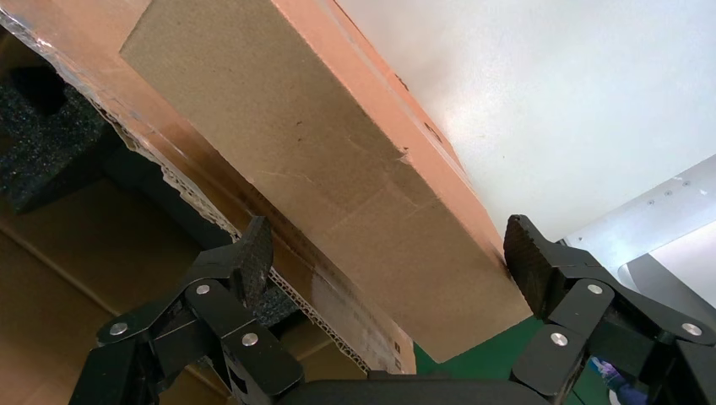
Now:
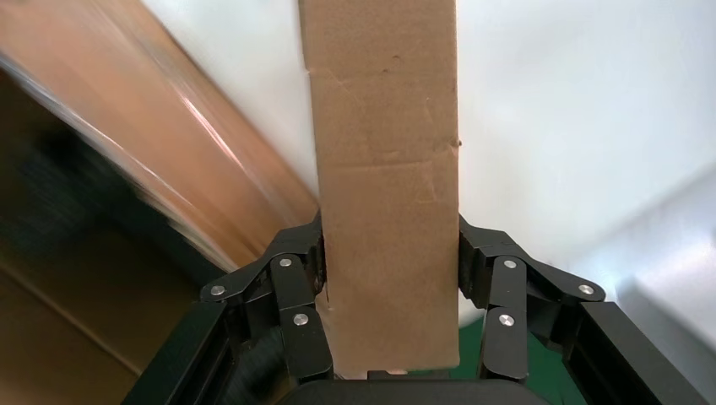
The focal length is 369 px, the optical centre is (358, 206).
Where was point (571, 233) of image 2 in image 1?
[597, 188]
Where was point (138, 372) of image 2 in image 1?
hidden
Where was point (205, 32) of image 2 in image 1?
out of view
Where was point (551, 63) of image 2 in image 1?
out of view
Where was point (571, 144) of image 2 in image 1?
[610, 85]
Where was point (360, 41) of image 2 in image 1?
moved
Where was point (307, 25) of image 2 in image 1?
moved
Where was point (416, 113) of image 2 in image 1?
moved
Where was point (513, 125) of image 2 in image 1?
[546, 61]
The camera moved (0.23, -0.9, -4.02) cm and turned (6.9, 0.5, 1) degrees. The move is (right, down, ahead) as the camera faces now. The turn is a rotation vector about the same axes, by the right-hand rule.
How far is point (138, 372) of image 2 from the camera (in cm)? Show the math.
Match in image 1: hidden, so can't triangulate
Depth by eye ~ 43.4 cm
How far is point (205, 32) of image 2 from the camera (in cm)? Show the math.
Match in image 1: out of view, so can't triangulate
Depth by eye ~ 35.2 cm
